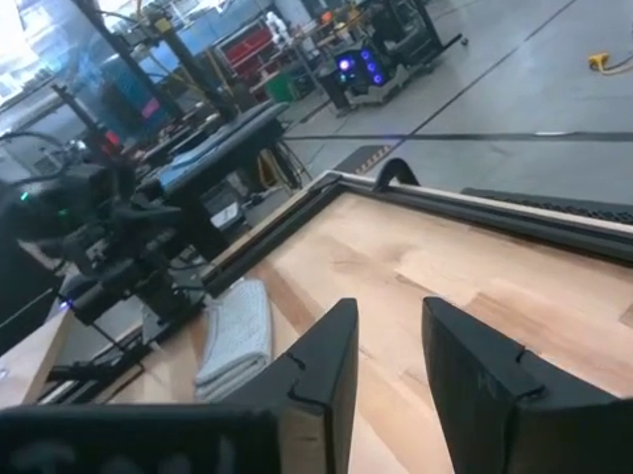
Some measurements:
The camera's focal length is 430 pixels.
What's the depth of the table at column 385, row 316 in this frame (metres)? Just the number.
0.44
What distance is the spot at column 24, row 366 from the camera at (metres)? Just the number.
0.50
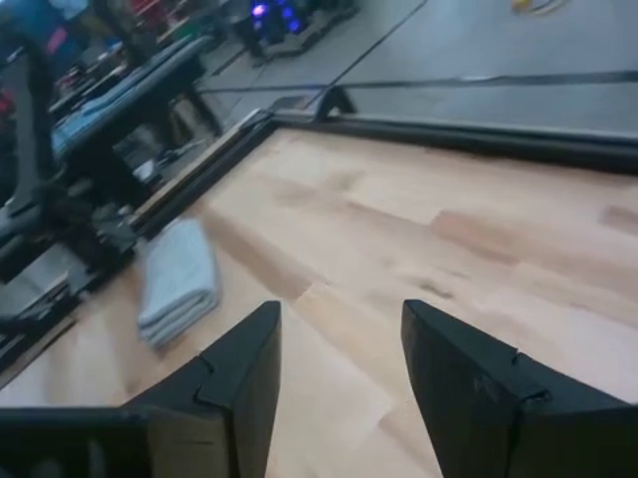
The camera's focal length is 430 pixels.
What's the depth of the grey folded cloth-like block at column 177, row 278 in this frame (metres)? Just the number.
0.50
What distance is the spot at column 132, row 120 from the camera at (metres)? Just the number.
0.99
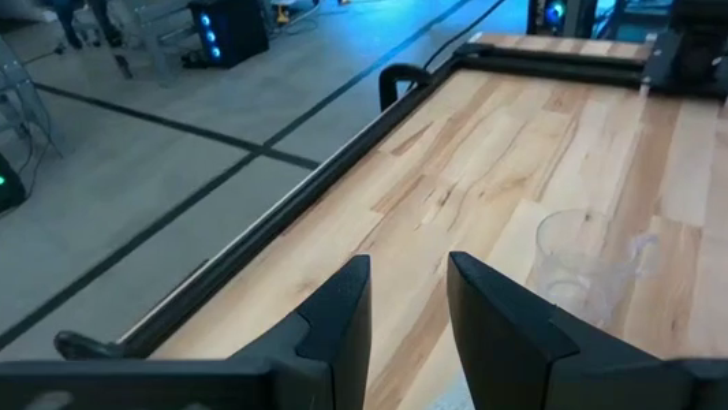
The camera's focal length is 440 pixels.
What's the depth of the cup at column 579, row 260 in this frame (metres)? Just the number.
0.44
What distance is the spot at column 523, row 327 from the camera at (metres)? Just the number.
0.07
